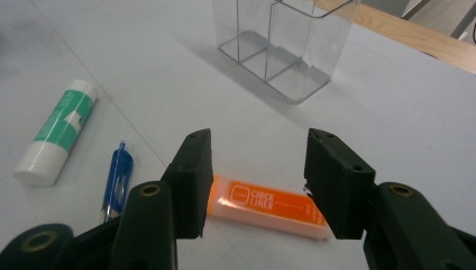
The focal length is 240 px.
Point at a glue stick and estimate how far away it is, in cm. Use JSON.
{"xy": [44, 159], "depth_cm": 17.7}
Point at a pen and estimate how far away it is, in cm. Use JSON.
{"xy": [121, 162], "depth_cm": 18.9}
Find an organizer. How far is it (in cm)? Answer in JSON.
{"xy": [282, 36], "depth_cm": 19.5}
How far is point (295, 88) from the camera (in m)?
0.220
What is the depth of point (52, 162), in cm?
18.0
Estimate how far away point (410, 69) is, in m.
0.262
